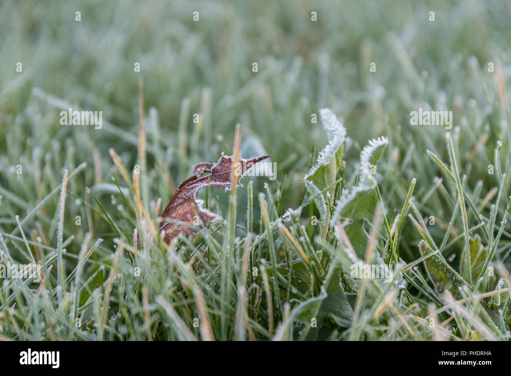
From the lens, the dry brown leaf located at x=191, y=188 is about 26.6 cm away.
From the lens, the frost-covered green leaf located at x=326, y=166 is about 25.6 cm away.
